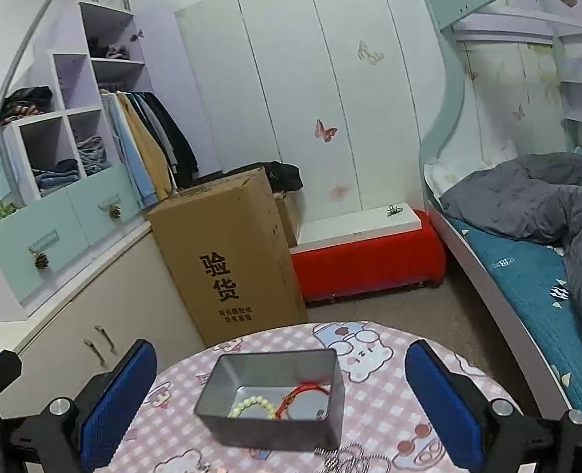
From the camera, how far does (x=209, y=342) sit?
136.6cm

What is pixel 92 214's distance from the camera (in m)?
0.98

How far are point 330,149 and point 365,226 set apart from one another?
0.47 metres

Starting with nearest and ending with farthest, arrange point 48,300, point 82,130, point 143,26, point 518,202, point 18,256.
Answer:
point 18,256 < point 48,300 < point 518,202 < point 82,130 < point 143,26

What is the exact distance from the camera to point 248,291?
4.023 feet

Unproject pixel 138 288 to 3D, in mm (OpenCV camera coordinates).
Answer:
(-563, 187, 1034)

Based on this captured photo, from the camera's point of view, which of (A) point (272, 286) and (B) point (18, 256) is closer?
(B) point (18, 256)

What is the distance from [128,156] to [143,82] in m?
0.64

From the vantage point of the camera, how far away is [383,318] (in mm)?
1437

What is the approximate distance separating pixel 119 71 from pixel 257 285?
137.9 centimetres

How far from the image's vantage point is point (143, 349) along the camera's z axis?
0.306 ft

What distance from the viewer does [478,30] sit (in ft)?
3.95

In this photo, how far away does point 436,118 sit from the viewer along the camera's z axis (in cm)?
148.9

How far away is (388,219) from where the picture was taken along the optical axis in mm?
1537

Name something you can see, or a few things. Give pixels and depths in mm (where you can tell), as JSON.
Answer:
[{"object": "pale green bead bracelet", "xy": [251, 406]}, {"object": "pink checked cloth", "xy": [386, 411], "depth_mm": 287}, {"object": "grey metal tin", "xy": [275, 431], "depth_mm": 253}, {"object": "silver ball chain", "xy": [353, 467]}, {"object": "red cord bracelet", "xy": [305, 393]}]

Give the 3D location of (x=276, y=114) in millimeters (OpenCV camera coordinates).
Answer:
(-75, -670, 1604)

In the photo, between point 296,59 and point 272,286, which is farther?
point 296,59

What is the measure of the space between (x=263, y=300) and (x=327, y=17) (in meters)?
1.47
